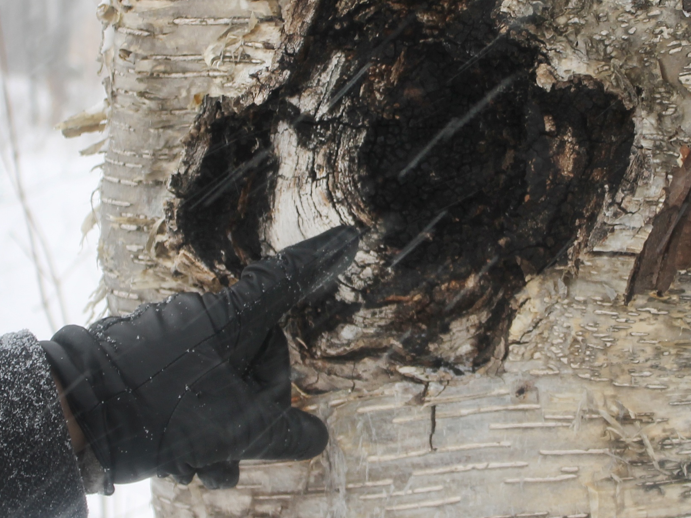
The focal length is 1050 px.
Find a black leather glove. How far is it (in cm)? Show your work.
Pixel: (200, 374)
Edges: (88, 442), (358, 237)
Span in pixels = √((358 - 88)² + (442 - 237)²) = 339 px
Real span ≈ 17.8 cm
Depth = focal length × real span / span in pixels = 1050 × 17.8 / 339 = 55.1 cm
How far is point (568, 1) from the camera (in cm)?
51.4
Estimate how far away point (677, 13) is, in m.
0.516
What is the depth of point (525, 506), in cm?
53.6
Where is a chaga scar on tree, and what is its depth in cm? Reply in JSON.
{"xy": [409, 149], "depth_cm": 58.7}
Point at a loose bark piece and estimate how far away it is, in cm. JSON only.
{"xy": [686, 218], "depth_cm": 52.3}
